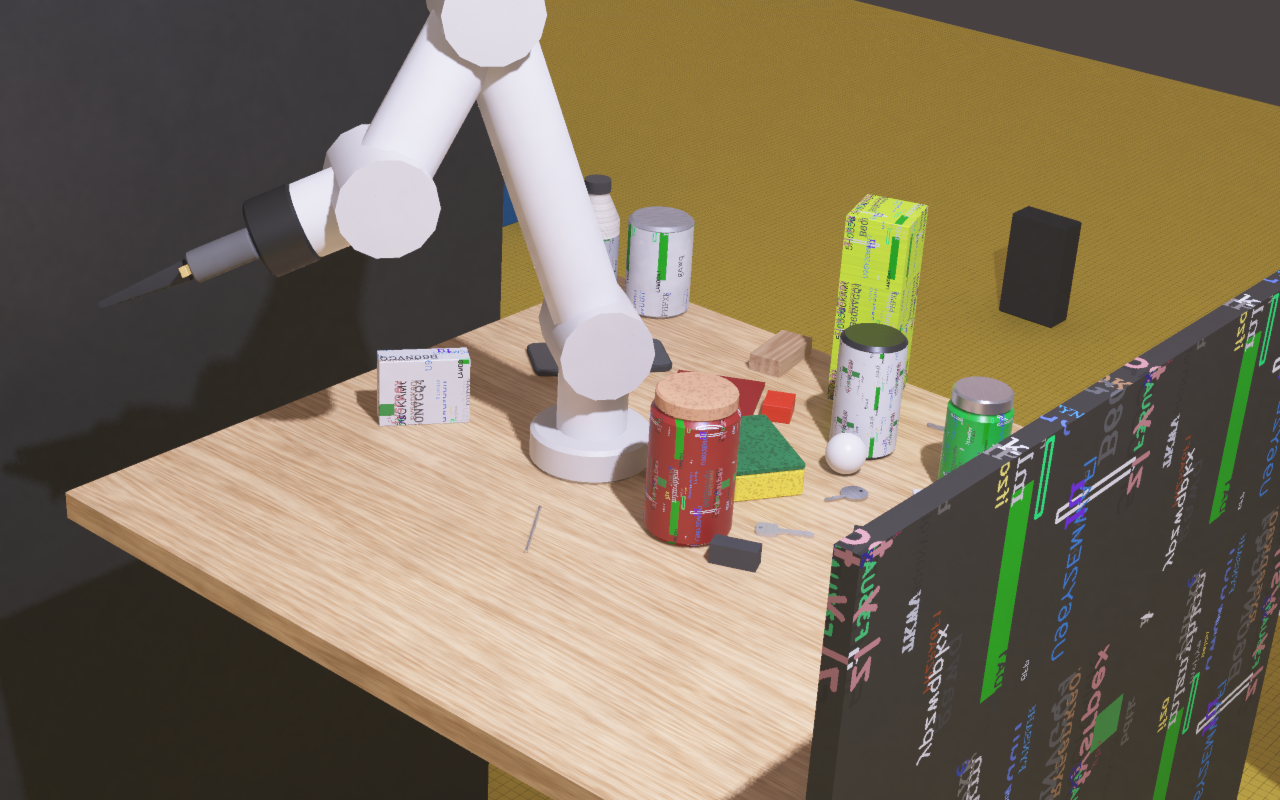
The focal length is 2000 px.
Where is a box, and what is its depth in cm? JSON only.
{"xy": [879, 269], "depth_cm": 201.0}
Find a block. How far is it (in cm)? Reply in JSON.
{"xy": [779, 406], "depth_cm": 202.6}
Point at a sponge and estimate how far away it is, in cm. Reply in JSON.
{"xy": [766, 462], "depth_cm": 188.0}
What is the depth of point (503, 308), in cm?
449.7
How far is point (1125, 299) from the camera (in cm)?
474.5
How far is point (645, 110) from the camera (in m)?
5.859
